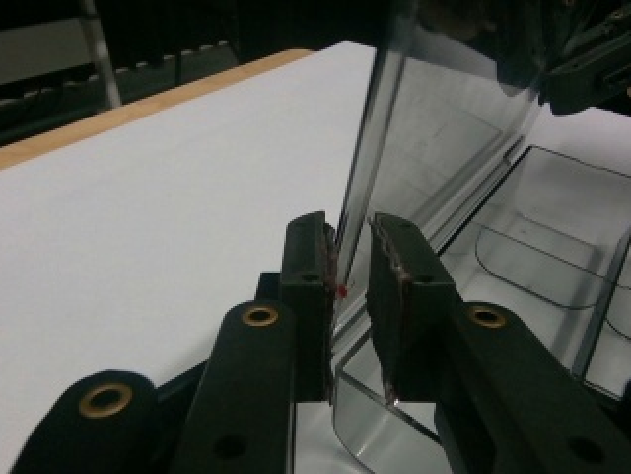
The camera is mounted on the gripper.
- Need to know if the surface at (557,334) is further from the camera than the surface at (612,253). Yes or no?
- no
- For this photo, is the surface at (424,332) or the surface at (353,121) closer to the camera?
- The surface at (424,332) is closer.
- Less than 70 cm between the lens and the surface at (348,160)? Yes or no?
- yes
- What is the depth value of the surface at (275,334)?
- Roughly 7 cm.
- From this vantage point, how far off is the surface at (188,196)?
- About 27 cm.
